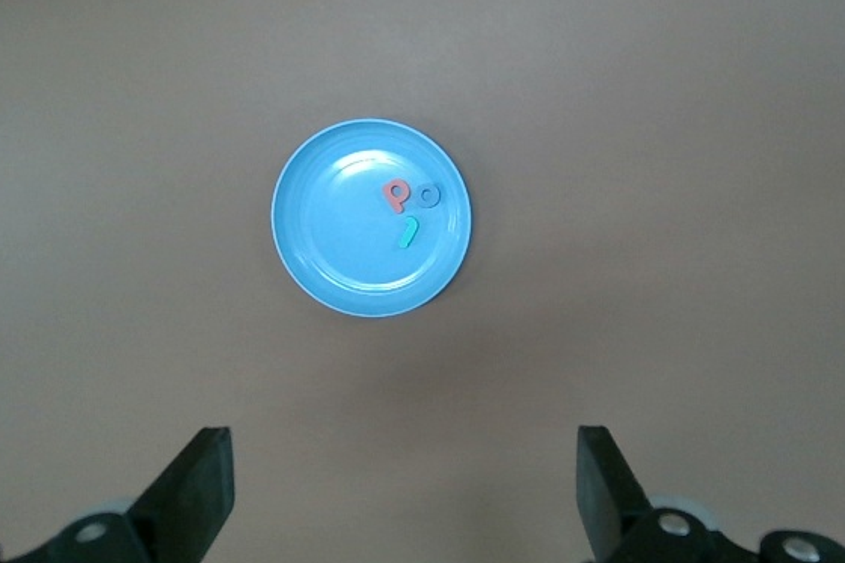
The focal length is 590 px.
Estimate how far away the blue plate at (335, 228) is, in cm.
58.7
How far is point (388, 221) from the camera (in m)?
0.595
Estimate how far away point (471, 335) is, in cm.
61.3
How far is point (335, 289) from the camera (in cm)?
59.6
